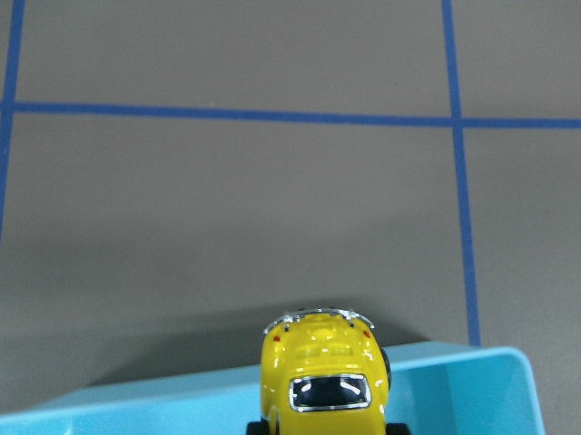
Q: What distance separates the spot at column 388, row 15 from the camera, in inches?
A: Roughly 15.9 in
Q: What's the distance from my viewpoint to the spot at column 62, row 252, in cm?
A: Roughly 34.8 cm
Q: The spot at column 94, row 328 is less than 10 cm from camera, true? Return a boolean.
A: False
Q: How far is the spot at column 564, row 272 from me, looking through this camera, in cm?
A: Roughly 37.6 cm
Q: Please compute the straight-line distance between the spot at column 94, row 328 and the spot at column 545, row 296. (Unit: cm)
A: Roughly 38.7 cm
